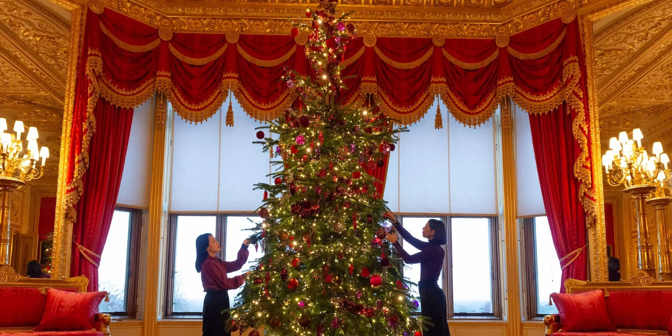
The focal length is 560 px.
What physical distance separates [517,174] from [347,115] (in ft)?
10.5

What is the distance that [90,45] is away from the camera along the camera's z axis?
5809mm

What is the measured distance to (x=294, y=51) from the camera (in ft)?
21.0

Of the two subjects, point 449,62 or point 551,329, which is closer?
point 551,329

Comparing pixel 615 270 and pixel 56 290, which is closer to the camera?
pixel 56 290

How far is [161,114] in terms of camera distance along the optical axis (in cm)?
639

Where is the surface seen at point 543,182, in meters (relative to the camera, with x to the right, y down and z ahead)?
(2.28, 0.16, 6.22)

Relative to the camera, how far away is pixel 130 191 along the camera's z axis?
639 centimetres

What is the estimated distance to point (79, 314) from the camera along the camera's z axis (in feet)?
15.8

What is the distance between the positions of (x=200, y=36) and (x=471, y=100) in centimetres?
317

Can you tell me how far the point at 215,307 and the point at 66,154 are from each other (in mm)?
2250

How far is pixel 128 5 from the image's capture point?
20.4ft

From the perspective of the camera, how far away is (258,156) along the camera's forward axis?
6746 millimetres

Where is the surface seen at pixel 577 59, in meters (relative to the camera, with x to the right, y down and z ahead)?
(2.57, -1.16, 6.02)

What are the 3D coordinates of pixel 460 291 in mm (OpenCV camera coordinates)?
(1477, 1466, 6680)

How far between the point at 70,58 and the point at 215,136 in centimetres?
179

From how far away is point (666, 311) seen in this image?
4883 millimetres

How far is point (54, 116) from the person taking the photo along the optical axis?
602 centimetres

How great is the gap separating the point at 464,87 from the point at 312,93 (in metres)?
2.59

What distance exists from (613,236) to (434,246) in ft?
8.90

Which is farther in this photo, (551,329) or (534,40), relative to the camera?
(534,40)
